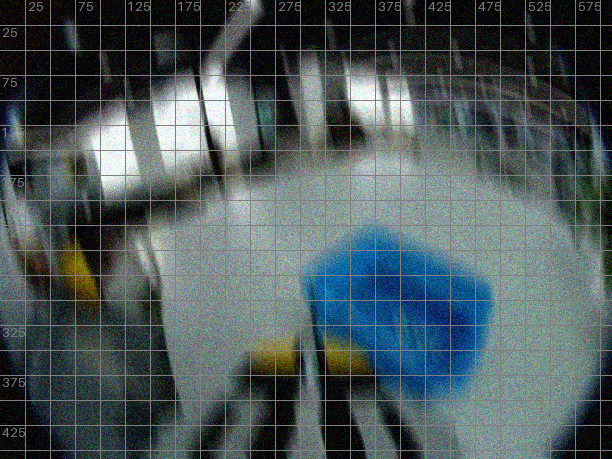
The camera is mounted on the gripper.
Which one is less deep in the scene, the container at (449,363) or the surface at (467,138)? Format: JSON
{"answer": "container at (449,363)"}
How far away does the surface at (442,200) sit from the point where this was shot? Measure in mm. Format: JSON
{"answer_mm": 430}
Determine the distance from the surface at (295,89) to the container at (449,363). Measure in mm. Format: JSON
{"answer_mm": 4736}
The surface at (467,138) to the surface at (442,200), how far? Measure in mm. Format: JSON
{"answer_mm": 5249}
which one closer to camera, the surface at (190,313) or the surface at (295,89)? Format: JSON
{"answer": "surface at (190,313)"}
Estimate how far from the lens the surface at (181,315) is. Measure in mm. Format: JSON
{"answer_mm": 228}
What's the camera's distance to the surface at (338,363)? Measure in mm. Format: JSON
{"answer_mm": 79}
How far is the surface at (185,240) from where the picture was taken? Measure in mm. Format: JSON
{"answer_mm": 401}
